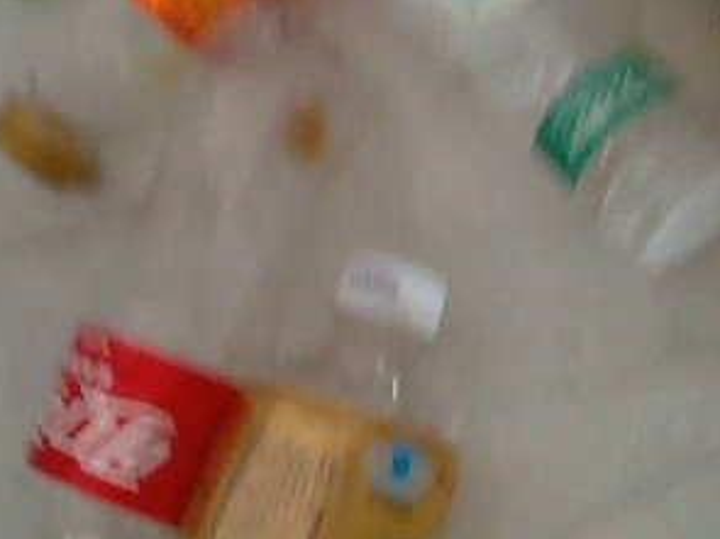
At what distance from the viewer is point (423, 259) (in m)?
0.316

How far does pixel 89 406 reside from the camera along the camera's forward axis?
0.266 meters

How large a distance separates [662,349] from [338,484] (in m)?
0.107

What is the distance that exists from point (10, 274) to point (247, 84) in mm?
120

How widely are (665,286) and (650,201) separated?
4.3 cm

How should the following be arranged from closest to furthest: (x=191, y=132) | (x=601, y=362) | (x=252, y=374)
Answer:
(x=601, y=362), (x=252, y=374), (x=191, y=132)

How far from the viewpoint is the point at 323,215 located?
0.333m

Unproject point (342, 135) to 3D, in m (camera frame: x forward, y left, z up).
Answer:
(0.340, 0.007, 0.047)

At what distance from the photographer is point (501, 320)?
0.302 metres

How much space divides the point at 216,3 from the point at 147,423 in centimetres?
15.5

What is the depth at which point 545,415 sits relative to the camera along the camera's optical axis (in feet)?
0.947

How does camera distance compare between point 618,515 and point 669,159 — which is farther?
point 618,515

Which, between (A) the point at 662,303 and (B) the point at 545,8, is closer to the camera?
(B) the point at 545,8

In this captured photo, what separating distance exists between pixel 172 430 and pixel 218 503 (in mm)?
30

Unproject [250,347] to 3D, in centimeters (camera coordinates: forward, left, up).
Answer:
(32.6, 3.8, -2.7)

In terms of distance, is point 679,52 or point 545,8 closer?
point 545,8

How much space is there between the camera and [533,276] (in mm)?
303

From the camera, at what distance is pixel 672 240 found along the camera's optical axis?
262mm

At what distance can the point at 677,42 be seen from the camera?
31.1cm

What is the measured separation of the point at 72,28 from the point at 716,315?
0.909 feet

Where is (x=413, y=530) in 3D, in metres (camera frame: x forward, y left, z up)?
(0.245, -0.013, -0.066)

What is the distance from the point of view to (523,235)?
1.010 feet

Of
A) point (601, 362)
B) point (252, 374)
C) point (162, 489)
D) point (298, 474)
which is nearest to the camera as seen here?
point (298, 474)
